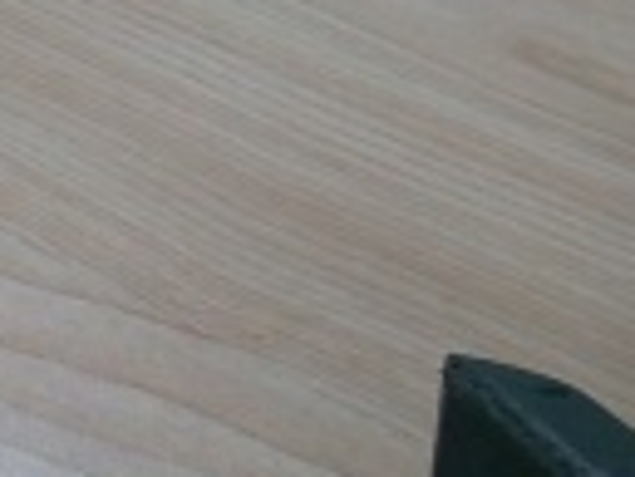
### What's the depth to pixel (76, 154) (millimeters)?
Approx. 197 millimeters

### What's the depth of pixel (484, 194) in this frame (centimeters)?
Approx. 20 centimeters

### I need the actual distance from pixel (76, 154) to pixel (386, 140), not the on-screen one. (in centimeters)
Approx. 6 centimeters

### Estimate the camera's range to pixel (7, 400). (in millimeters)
Approx. 160 millimeters

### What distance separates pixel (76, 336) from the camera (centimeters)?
Approx. 17 centimeters

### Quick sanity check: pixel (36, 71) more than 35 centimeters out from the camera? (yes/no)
No

